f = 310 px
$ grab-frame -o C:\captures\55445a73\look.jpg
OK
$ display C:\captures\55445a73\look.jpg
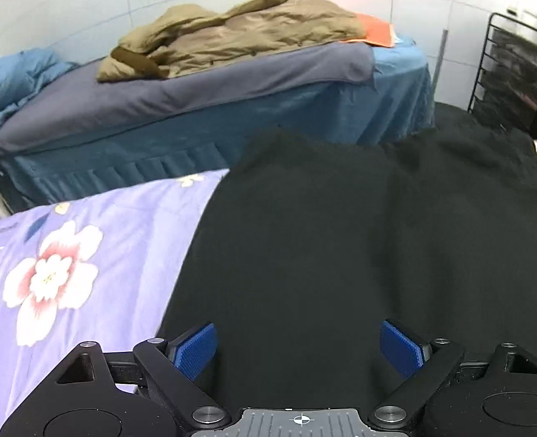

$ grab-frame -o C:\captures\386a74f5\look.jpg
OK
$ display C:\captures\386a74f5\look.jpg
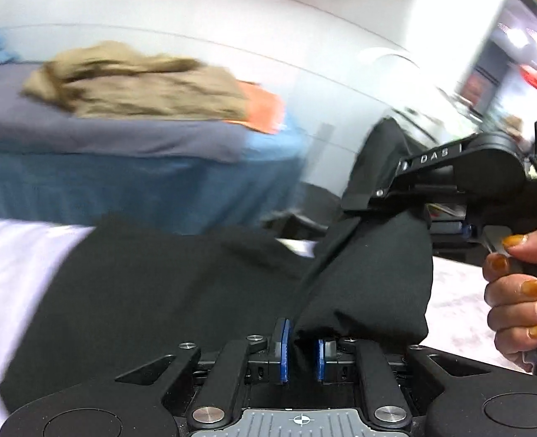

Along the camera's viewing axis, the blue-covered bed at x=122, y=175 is 0.747 m out.
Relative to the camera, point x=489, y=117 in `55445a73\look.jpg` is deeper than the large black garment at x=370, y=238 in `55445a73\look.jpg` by 0.701 m.
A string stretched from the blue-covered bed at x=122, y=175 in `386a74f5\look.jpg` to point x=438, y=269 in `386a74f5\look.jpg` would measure 0.800 m.
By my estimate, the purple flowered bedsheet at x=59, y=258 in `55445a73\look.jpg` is 0.302 m from the camera.
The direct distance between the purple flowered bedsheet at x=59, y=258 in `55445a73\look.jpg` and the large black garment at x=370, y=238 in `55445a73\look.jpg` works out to 0.339 m.
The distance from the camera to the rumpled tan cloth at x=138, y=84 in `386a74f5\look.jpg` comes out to 0.730 m.
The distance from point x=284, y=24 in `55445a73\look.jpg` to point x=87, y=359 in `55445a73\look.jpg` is 0.755 m.
